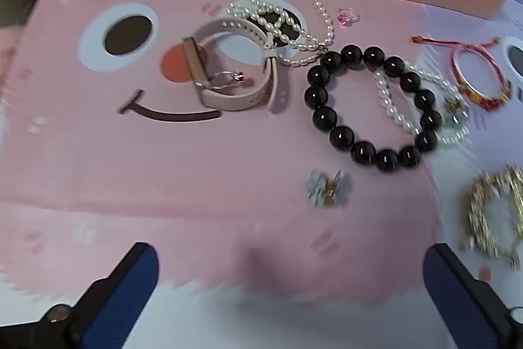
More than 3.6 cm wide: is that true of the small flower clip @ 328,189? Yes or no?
no
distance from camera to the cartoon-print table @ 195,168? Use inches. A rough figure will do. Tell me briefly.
The cartoon-print table @ 195,168 sits 7 in from the camera.
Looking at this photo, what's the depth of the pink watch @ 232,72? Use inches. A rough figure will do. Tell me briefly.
Looking through the camera, the pink watch @ 232,72 is about 8 in away.
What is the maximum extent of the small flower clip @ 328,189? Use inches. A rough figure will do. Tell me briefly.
The longest side of the small flower clip @ 328,189 is approximately 1 in.
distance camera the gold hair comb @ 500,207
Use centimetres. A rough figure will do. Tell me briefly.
Seen from the camera, the gold hair comb @ 500,207 lies at a depth of 19 cm.
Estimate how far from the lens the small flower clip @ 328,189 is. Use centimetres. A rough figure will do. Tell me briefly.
From the viewpoint of this photo, the small flower clip @ 328,189 is 19 cm away.
